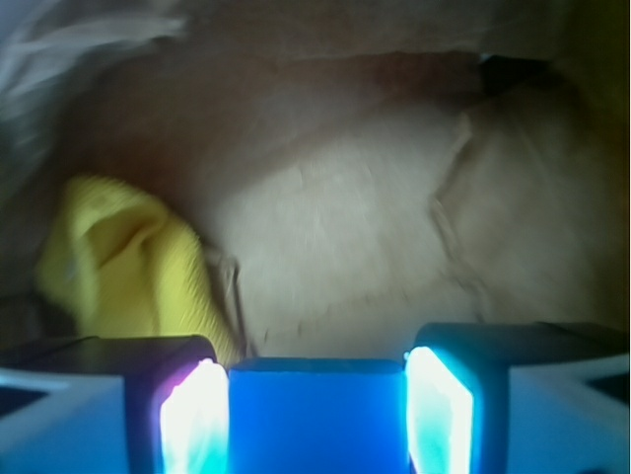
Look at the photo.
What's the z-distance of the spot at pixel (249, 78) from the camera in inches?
approx. 4.9 inches
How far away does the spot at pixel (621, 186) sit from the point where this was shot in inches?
approx. 4.5 inches
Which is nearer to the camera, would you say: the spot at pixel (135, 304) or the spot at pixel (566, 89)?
the spot at pixel (566, 89)
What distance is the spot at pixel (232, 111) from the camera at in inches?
approx. 5.3 inches
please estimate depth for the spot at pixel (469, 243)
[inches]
approx. 5.5 inches
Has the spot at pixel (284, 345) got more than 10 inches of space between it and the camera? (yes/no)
no
